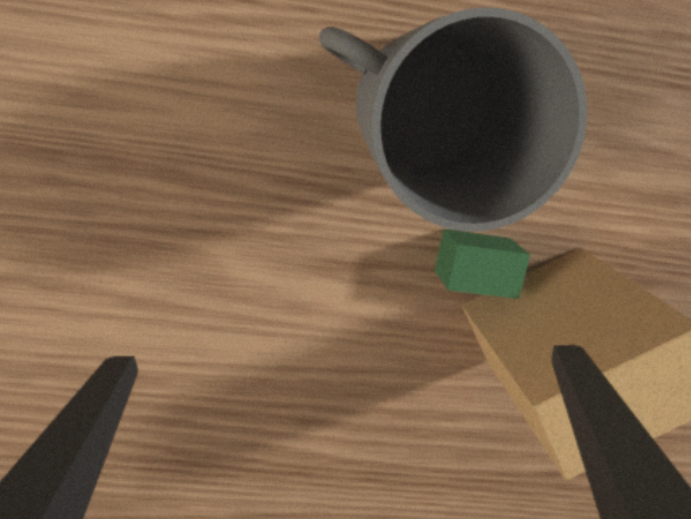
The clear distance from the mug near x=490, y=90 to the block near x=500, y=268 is 38 millimeters.
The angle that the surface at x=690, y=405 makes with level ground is 0 deg.
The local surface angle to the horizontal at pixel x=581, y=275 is 90 deg.
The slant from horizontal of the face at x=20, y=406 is 0 deg.
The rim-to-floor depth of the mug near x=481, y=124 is 113 millimeters.
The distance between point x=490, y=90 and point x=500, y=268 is 107 millimeters.
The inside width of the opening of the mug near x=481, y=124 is 88 millimeters.
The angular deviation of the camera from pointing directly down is 19 deg.
